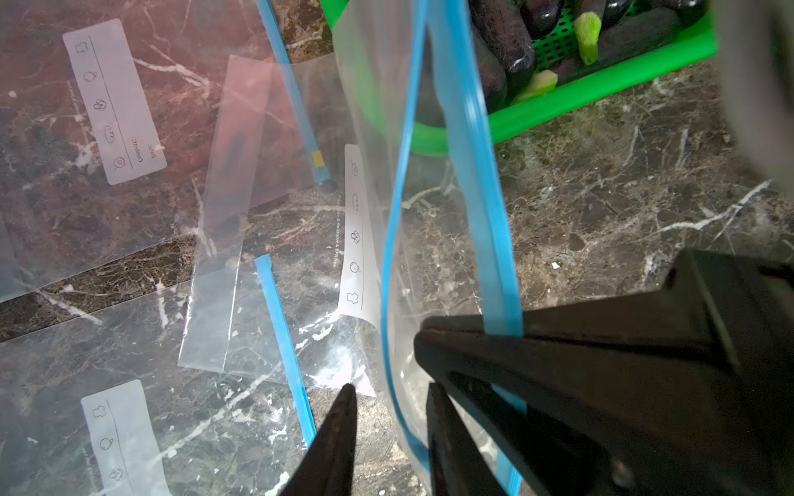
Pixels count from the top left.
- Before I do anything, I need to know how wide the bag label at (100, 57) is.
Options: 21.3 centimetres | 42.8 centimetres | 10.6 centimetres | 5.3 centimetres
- 5.3 centimetres
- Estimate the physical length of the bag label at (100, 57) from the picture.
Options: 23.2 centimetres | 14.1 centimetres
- 14.1 centimetres
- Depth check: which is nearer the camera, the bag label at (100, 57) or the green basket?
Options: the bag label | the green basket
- the green basket
